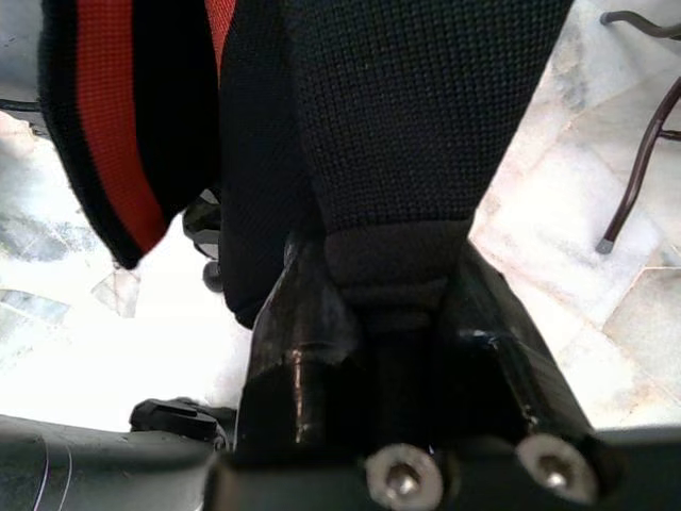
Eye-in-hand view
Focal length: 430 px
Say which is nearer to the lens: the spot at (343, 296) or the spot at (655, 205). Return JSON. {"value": "spot at (343, 296)"}
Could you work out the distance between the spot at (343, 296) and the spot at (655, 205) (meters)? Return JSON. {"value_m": 0.970}
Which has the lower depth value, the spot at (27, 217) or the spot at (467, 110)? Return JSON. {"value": "spot at (467, 110)"}
